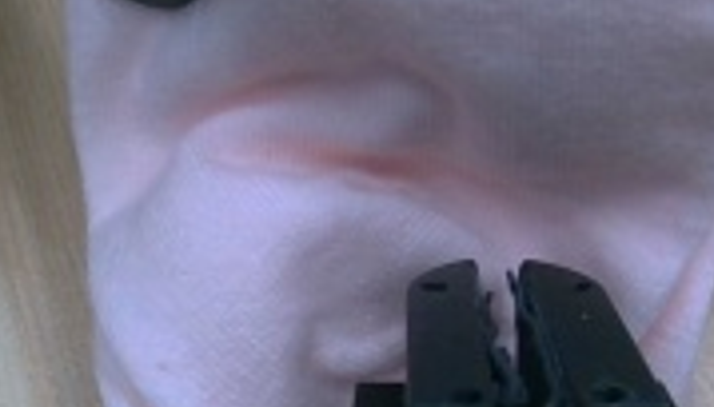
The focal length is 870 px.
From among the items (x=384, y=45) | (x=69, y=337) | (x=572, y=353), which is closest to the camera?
(x=572, y=353)

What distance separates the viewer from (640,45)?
8.0 cm

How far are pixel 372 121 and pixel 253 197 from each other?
0.02m

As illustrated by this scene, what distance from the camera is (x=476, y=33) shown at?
3.30 inches

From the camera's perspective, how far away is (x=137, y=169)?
10.0cm

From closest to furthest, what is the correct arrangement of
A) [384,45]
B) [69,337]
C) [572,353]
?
1. [572,353]
2. [384,45]
3. [69,337]

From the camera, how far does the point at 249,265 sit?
0.09 m

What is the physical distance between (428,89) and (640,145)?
0.02 metres

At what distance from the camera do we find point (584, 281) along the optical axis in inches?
3.30

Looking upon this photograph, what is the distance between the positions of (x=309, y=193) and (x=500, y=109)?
0.02 m

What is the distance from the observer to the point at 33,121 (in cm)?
13.8

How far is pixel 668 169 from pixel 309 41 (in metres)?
0.04

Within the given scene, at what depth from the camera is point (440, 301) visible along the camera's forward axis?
0.270ft

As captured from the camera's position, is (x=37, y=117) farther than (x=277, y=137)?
Yes

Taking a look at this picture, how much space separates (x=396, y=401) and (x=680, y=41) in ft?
0.14

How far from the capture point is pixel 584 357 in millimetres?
69

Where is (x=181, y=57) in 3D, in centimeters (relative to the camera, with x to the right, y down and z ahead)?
(-1.8, -1.5, 9.5)

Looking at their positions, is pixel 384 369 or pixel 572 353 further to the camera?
pixel 384 369

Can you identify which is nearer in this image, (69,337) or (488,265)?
(488,265)

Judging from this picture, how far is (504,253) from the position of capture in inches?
3.85

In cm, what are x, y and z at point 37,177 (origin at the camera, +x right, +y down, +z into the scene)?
(-4.7, -0.4, 13.3)

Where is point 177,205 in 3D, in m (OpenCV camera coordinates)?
(-0.020, 0.000, 0.100)
